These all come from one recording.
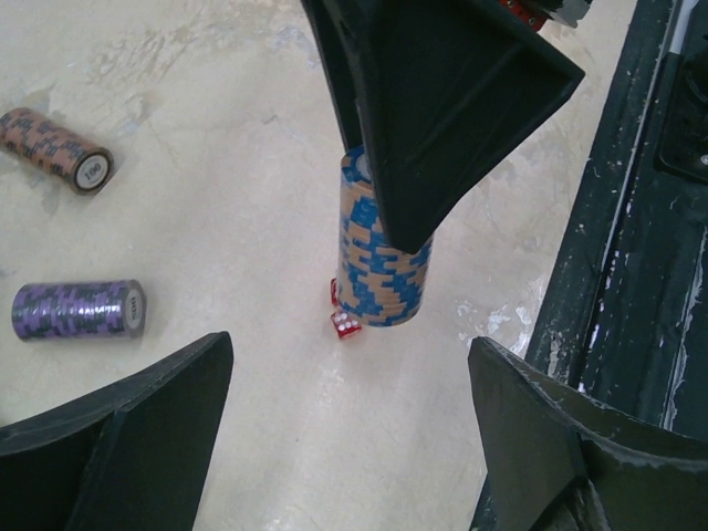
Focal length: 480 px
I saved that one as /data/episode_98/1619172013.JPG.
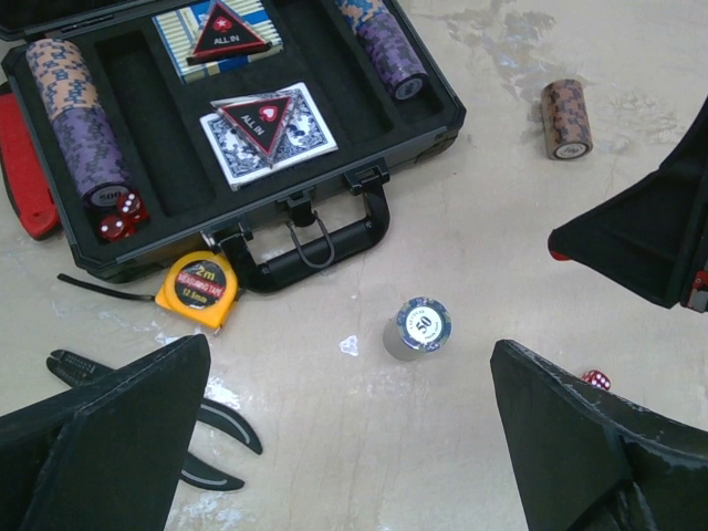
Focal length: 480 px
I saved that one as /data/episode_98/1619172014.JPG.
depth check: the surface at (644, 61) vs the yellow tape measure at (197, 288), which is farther The surface at (644, 61) is more distant.
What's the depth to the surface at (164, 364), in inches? Looks like 4.6 inches.
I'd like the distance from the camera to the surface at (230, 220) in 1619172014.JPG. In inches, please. That's 14.5 inches.
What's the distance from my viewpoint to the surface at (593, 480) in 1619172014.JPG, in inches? About 3.1 inches.
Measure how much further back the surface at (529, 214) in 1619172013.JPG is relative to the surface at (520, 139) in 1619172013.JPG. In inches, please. About 9.2 inches.
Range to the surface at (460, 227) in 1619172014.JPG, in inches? It's roughly 17.3 inches from the lens.
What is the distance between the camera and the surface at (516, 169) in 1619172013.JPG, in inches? It's about 15.2 inches away.
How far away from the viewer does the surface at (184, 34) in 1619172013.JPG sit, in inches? Close to 16.7 inches.
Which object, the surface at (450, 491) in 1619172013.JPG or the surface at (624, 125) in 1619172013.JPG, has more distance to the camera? The surface at (624, 125) in 1619172013.JPG lies farther out.
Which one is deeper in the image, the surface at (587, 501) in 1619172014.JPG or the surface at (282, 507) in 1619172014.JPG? The more distant is the surface at (282, 507) in 1619172014.JPG.
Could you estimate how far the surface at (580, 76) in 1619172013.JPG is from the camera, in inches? The camera is 5.0 inches from the surface at (580, 76) in 1619172013.JPG.
